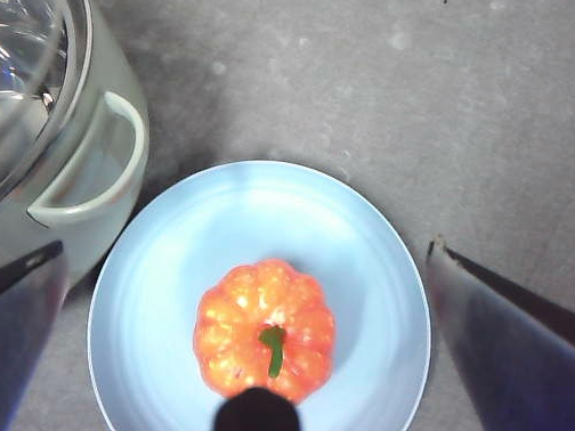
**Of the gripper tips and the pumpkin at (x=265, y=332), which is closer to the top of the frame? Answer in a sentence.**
The gripper tips are nearer the top of the frame than the pumpkin at (x=265, y=332).

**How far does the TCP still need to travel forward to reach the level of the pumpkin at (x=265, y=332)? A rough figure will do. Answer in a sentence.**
The gripper's remaining advance to be level with the pumpkin at (x=265, y=332) is 4 inches.

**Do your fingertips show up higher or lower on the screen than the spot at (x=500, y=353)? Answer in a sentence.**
The fingertips are higher in the picture.

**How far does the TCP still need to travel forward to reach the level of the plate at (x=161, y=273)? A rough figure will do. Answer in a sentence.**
The gripper's remaining advance to be level with the plate at (x=161, y=273) is 7 inches.

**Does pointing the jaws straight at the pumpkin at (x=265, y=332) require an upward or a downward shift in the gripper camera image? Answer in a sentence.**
In the wrist camera image, pointing straight at the pumpkin at (x=265, y=332) requires the gripper to move down.

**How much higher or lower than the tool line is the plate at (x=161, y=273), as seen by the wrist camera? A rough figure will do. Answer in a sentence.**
The up/down move of the end effector in its own frame that lines it up with the plate at (x=161, y=273) is 5 inches down.

